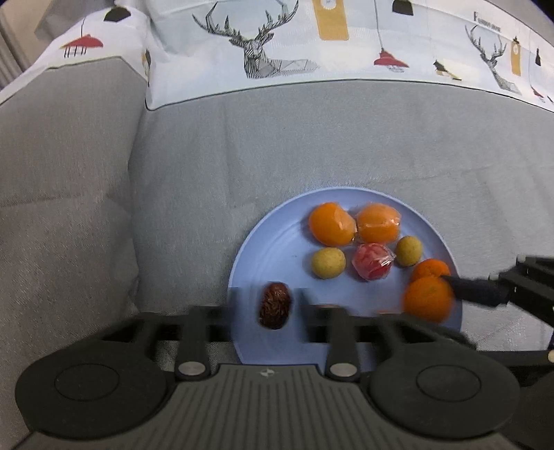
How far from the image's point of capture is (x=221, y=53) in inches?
14.88

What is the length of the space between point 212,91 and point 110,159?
0.775 feet

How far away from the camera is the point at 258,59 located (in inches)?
14.95

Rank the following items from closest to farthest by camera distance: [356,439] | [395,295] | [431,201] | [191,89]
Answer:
[356,439]
[395,295]
[431,201]
[191,89]

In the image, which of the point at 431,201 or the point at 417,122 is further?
the point at 417,122

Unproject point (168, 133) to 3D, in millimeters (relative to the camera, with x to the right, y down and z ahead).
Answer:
(-137, -133, 312)

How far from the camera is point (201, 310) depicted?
0.10 meters

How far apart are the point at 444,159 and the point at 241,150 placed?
26.2 centimetres

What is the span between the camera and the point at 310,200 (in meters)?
0.23

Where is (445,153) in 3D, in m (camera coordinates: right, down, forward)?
(0.235, -0.104, 0.276)

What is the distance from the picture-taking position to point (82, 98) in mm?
176

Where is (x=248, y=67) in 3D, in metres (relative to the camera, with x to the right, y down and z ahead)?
(-0.038, -0.279, 0.375)

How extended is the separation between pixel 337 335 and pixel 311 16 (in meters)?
0.51

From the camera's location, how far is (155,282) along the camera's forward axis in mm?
220

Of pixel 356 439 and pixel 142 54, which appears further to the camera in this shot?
pixel 142 54

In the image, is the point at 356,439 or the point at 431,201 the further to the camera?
the point at 431,201

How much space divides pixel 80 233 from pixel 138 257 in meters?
0.10

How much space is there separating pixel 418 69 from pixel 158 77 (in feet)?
1.61

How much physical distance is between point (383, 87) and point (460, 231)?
0.862 ft

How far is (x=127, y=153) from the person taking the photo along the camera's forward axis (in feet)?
0.68

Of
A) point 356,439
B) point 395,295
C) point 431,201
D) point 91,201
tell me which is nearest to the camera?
point 356,439

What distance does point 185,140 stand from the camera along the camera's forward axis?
0.994 ft

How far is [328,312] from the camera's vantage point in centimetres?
10.1
